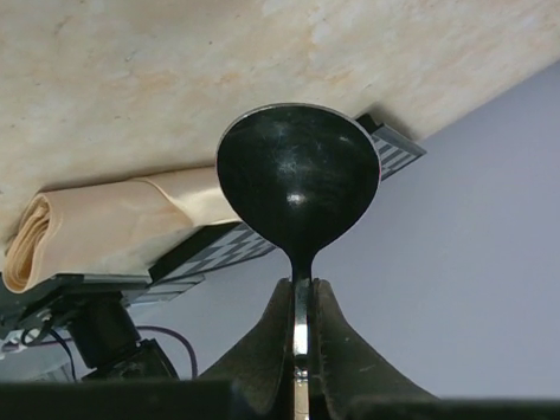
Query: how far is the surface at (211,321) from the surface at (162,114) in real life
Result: around 62.6 cm
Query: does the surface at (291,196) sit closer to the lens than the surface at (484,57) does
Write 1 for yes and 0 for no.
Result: 1
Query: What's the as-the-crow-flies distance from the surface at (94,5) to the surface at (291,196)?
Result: around 11.5 cm
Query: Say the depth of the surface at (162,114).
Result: around 28.3 cm
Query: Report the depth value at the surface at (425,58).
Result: around 42.9 cm
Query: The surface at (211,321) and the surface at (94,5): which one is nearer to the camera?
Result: the surface at (94,5)
